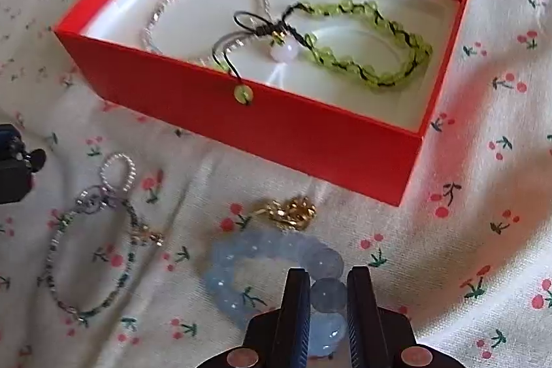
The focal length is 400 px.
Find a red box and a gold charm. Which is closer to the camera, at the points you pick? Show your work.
Red box: at (358, 152), depth ≈ 14.3 cm
Gold charm: at (296, 212), depth ≈ 17.3 cm
Compare the depths: 14.3 < 17.3
Answer: red box
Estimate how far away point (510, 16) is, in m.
0.213
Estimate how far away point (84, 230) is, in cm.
17.3
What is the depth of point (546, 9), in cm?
21.0
